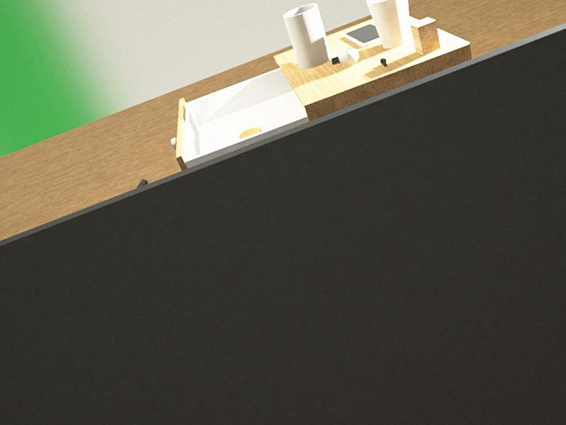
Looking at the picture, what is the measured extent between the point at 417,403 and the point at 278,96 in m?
0.788

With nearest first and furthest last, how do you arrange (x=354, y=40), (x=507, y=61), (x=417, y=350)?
(x=507, y=61)
(x=417, y=350)
(x=354, y=40)

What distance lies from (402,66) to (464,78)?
22.1 cm

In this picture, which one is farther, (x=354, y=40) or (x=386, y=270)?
(x=354, y=40)

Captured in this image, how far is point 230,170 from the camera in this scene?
0.818 metres

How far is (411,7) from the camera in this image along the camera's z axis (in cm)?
551.0

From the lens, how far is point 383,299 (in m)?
0.980

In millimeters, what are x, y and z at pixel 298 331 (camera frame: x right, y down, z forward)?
(28, 211, 980)

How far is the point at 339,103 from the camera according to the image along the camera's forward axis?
102.2cm

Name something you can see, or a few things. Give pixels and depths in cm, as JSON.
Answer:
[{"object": "block", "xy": [425, 36], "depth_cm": 102.0}, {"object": "mug", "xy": [308, 36], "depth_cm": 116.0}]

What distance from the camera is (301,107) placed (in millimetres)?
1282

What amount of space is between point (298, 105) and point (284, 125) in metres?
0.269

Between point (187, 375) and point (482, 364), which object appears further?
point (482, 364)

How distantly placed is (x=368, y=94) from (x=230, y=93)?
1.538 feet

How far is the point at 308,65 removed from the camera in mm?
1195

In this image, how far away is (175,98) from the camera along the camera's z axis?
5.493 metres

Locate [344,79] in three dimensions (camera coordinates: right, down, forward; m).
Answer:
(0.119, -0.255, 1.063)

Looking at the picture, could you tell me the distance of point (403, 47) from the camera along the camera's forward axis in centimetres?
111.4
